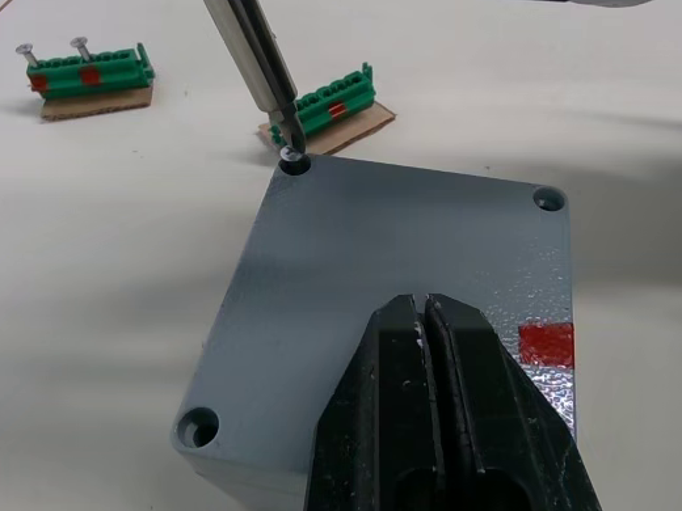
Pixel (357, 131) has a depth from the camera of 21.2 cm.
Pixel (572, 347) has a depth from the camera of 9.7 cm.
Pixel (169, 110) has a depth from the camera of 22.7 cm.
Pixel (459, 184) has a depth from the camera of 12.3 cm.
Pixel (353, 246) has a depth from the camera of 11.3 cm.
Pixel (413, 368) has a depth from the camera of 7.2 cm.
